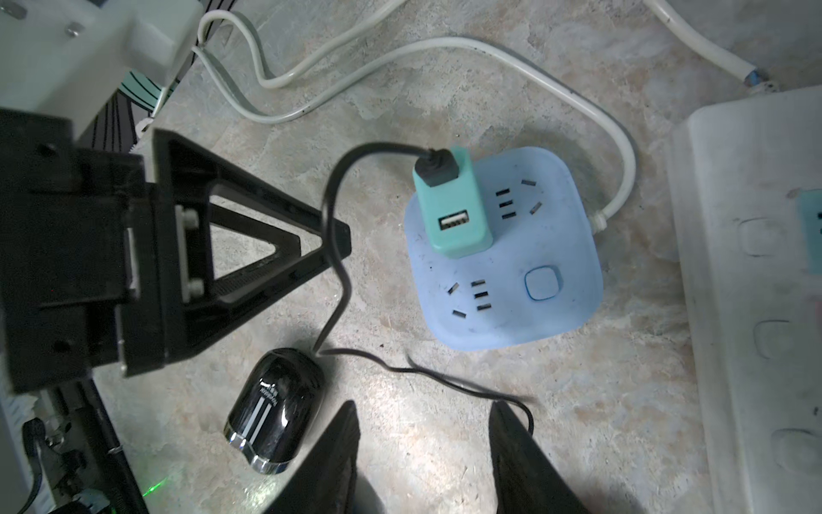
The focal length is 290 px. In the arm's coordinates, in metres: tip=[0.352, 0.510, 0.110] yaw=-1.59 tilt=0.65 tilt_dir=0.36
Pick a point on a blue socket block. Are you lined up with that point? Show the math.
Blue socket block: at (512, 321)
Where the gripper would land if lowered straight down: (458, 360)
Gap right in the picture ≈ 0.033 m
Gap up in the picture ≈ 0.026 m
Picture right, in the arm's axes = (cos(yaw), sin(yaw)) = (cos(-1.59), sin(-1.59)) = (-0.019, -1.000)
Picture up, in the arm's axes = (-sin(yaw), cos(yaw)) = (1.000, -0.019)
Move = gap right · picture right + gap up · picture up = 0.033 · (-0.019, -1.000) + 0.026 · (1.000, -0.019) = (0.025, -0.033) m
Target = tip + move = (0.352, 0.510) + (0.025, -0.033) = (0.377, 0.477) m
Distance to move = √(0.025² + (-0.033)²) = 0.041 m
Lined up (within 0.02 m)? 0.041 ≥ 0.02, so no
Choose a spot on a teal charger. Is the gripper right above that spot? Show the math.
Teal charger: at (454, 213)
Where the gripper would land if lowered straight down: (458, 360)
Gap right in the picture ≈ 0.010 m
Gap up in the picture ≈ 0.069 m
Picture right, in the arm's axes = (cos(yaw), sin(yaw)) = (cos(-1.59), sin(-1.59)) = (-0.019, -1.000)
Picture up, in the arm's axes = (-sin(yaw), cos(yaw)) = (1.000, -0.019)
Move = gap right · picture right + gap up · picture up = 0.010 · (-0.019, -1.000) + 0.069 · (1.000, -0.019) = (0.069, -0.011) m
Target = tip + move = (0.352, 0.510) + (0.069, -0.011) = (0.421, 0.499) m
Distance to move = √(0.069² + (-0.011)²) = 0.070 m
Lined up (within 0.02 m)? 0.070 ≥ 0.02, so no
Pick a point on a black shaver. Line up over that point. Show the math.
Black shaver: at (275, 405)
Where the gripper would land if lowered straight down: (458, 360)
Gap right in the picture ≈ -0.119 m
Gap up in the picture ≈ -0.031 m
Picture right, in the arm's axes = (cos(yaw), sin(yaw)) = (cos(-1.59), sin(-1.59)) = (-0.019, -1.000)
Picture up, in the arm's axes = (-sin(yaw), cos(yaw)) = (1.000, -0.019)
Move = gap right · picture right + gap up · picture up = -0.119 · (-0.019, -1.000) + (-0.031) · (1.000, -0.019) = (-0.029, 0.120) m
Target = tip + move = (0.352, 0.510) + (-0.029, 0.120) = (0.323, 0.630) m
Distance to move = √((-0.029)² + 0.120²) = 0.123 m
Already lined up (within 0.02 m)? 0.123 ≥ 0.02, so no
